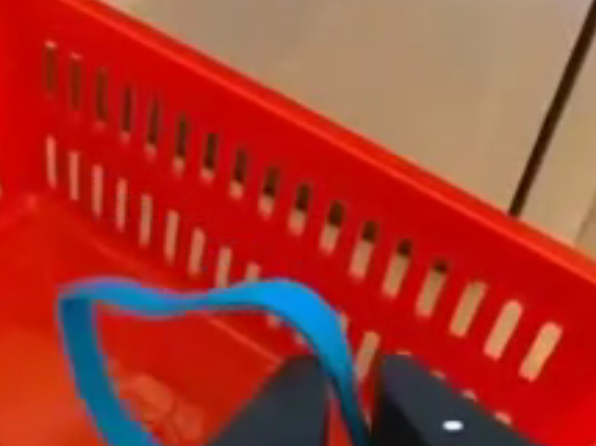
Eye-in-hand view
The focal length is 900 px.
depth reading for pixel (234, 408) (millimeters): 182
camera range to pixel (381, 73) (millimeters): 256
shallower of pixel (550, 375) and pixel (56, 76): pixel (550, 375)
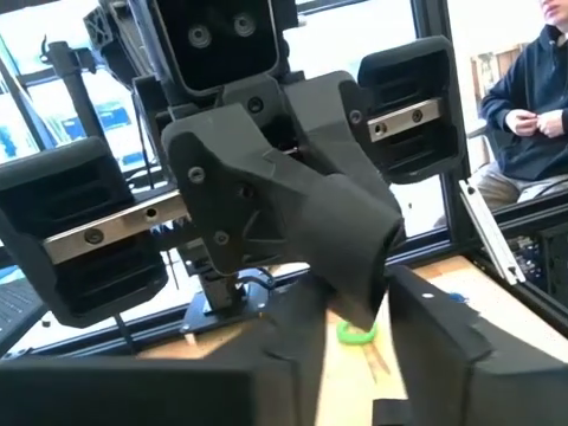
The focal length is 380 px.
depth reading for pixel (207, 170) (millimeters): 134
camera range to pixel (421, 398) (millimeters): 76
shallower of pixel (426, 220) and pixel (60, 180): pixel (60, 180)
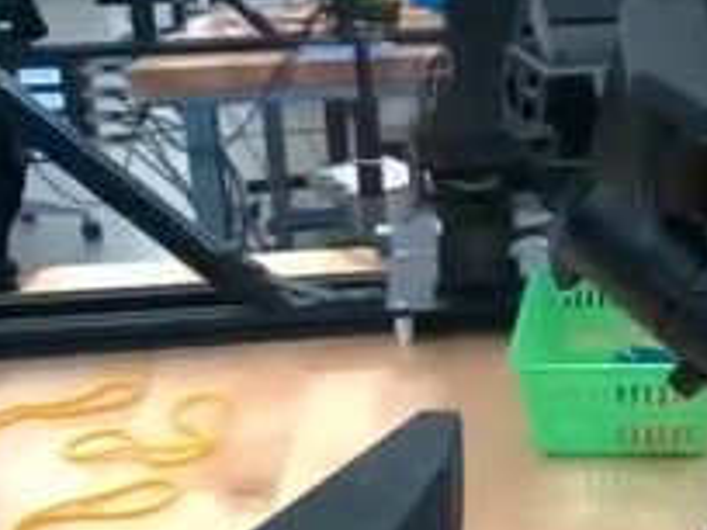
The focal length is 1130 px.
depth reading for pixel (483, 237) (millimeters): 751
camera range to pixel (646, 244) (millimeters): 355
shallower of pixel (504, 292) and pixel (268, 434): pixel (268, 434)
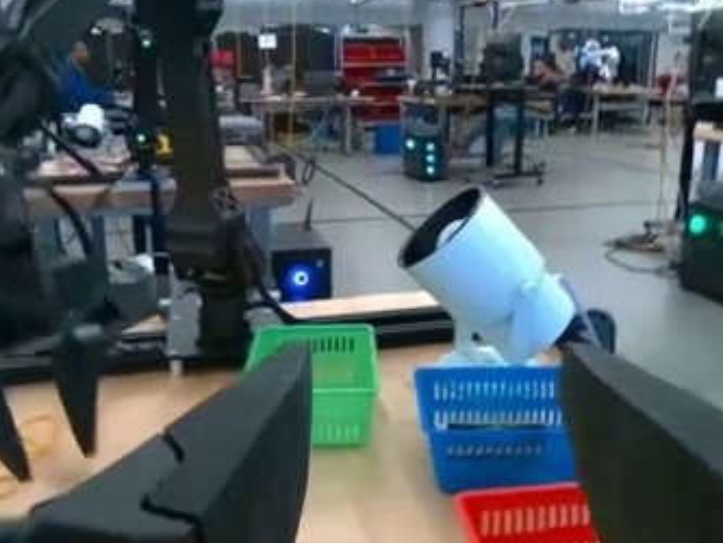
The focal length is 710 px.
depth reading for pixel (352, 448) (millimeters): 589
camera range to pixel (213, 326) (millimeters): 756
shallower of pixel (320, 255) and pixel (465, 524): pixel (465, 524)
